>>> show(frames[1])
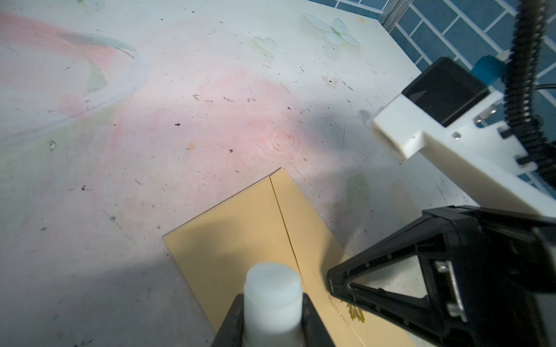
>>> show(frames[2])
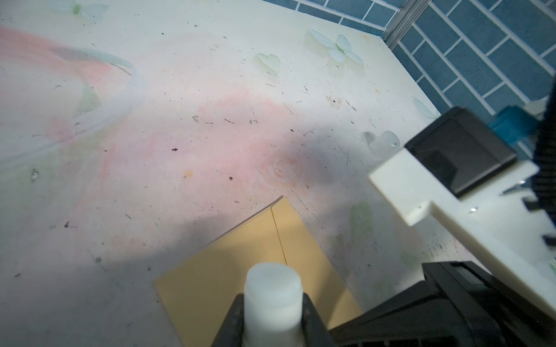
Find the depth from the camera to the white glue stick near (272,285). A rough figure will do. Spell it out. seven centimetres
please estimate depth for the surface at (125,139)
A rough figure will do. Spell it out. fifteen centimetres
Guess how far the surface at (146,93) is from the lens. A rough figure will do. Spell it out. seventeen centimetres
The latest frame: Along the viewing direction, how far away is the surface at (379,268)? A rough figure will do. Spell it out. eighteen centimetres
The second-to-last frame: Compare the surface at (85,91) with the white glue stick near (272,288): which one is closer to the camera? the white glue stick near (272,288)
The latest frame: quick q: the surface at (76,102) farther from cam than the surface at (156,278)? yes
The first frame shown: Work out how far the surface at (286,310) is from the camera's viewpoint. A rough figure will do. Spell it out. seven centimetres
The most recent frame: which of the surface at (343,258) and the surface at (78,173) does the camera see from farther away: the surface at (343,258)
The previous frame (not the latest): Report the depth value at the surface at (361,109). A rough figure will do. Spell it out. twenty-eight centimetres
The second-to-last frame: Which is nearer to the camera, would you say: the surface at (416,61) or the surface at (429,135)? the surface at (429,135)
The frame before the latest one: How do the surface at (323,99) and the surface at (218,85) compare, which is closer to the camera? the surface at (218,85)
